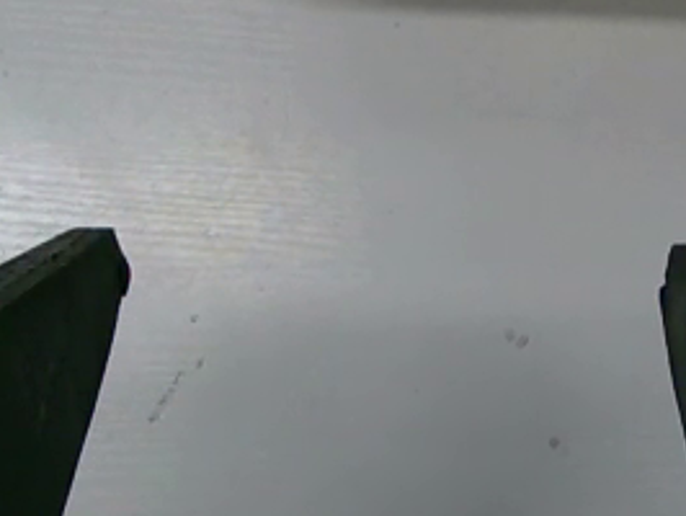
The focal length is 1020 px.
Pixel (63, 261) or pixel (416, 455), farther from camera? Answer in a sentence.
Between pixel (63, 261) and pixel (416, 455), the object deeper in the scene is pixel (416, 455).
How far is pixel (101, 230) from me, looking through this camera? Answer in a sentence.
The z-distance from the camera to pixel (101, 230) is 5.9 in.
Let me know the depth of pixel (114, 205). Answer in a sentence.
Pixel (114, 205) has a depth from the camera of 14.8 in.
